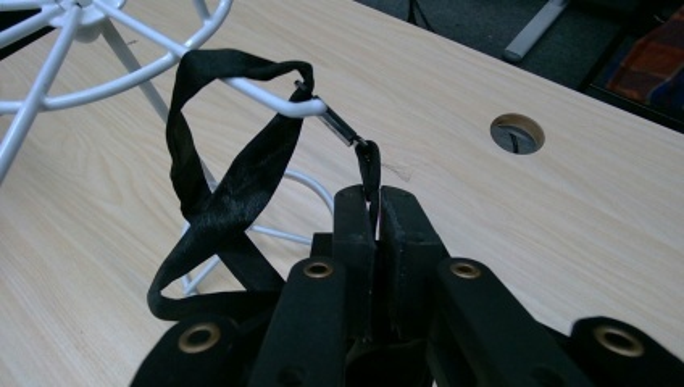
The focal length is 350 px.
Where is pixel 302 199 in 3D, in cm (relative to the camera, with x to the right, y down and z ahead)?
(-3.4, 0.5, 31.0)

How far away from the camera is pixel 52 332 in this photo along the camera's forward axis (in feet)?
0.866

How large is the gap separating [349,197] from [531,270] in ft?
0.728

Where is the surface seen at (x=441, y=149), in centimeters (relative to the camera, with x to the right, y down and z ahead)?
(9.3, -4.1, 32.9)

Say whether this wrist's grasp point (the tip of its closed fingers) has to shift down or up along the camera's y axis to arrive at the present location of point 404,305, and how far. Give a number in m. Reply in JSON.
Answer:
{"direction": "down", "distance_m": 0.019}

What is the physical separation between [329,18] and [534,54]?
4.059ft

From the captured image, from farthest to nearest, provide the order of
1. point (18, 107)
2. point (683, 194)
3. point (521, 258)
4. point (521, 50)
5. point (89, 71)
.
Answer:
point (521, 50), point (89, 71), point (683, 194), point (521, 258), point (18, 107)

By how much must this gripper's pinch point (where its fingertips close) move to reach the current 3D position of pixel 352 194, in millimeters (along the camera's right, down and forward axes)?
(-5, -6, 2)

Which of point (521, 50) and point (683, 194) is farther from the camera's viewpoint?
point (521, 50)

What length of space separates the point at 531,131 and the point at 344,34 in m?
0.237

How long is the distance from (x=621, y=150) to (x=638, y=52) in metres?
0.739

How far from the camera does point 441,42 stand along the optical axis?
40.4cm

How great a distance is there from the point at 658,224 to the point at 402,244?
1.040 feet

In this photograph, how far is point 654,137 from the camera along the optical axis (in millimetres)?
323

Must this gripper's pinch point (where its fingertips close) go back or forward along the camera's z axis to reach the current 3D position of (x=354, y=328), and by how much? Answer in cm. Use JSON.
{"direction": "back", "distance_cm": 3.3}

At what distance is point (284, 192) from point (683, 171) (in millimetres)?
349

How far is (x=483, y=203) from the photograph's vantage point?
299 mm

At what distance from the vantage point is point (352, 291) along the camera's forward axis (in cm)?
7.9

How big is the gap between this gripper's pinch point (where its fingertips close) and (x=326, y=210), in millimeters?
192

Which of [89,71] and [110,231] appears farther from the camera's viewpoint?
[89,71]

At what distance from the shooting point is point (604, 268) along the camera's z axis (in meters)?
0.266

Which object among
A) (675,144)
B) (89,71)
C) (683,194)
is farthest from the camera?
(89,71)

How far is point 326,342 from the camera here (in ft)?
0.174

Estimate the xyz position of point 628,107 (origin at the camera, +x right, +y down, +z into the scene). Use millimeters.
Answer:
(871, -261, 1056)

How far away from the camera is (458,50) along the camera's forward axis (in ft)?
1.298

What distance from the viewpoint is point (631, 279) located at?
0.261 meters

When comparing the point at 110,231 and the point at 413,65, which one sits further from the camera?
the point at 413,65
